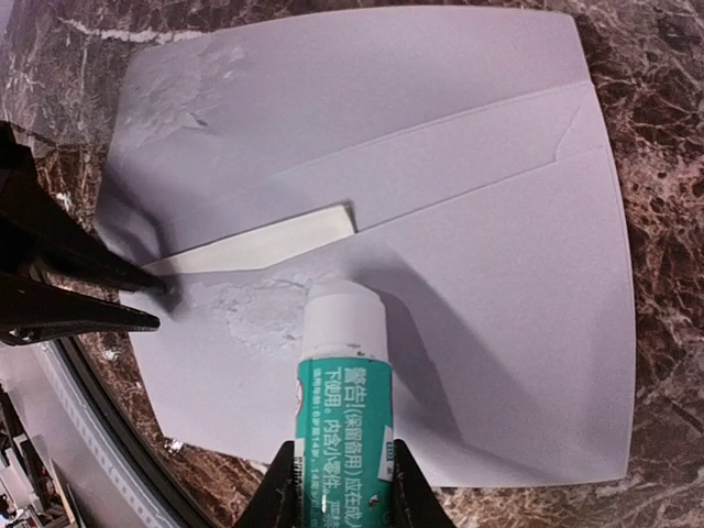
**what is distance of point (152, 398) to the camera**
0.185 m

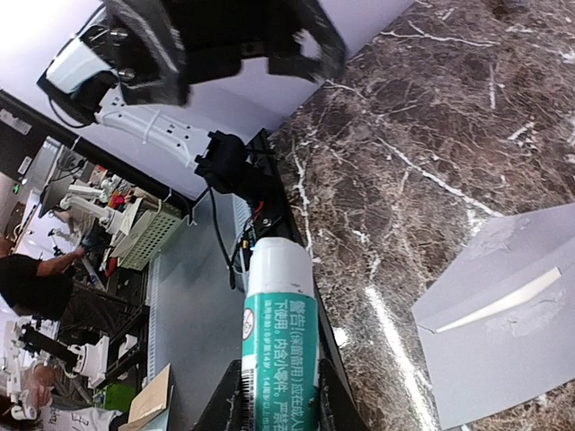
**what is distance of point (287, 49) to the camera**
0.149 m

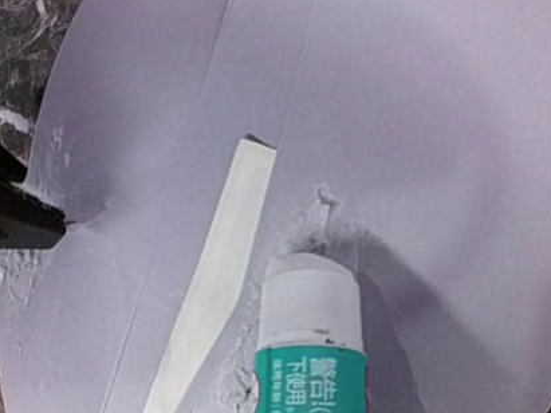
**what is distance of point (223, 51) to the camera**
0.111 m

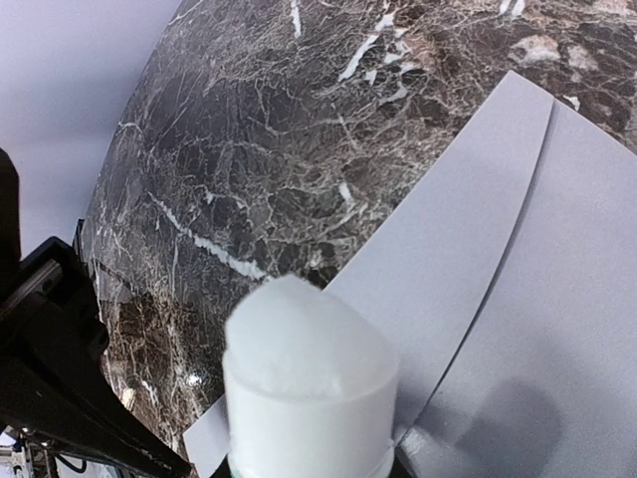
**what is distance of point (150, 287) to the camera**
0.219 m

